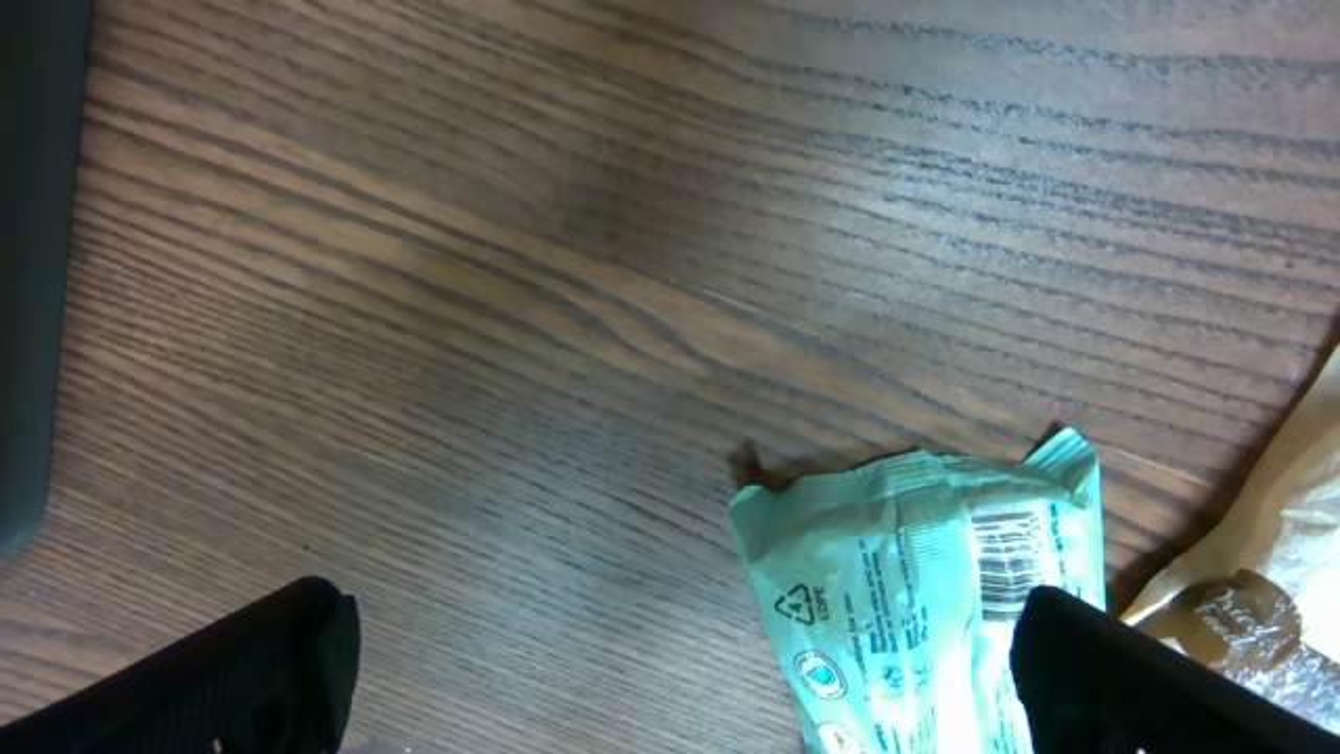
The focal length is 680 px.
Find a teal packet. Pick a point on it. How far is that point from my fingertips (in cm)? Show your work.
Where the fingertips would meet: at (664, 619), depth ~ 9.5 cm
Teal packet: at (901, 551), depth ~ 14.6 cm
Ahead = object depth - fingertip depth = 14.6 - 9.5 = 5.1 cm
Right of the fingertips ~ 5.0 cm
Down from the fingertips ~ 0.4 cm
Straight-line distance = sqrt(ahead**2 + right**2 + down**2) = sqrt(5.1**2 + 5.0**2 + 0.4**2) = 7.2 cm
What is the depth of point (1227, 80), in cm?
13.2
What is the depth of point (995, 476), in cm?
15.3
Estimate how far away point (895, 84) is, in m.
0.14
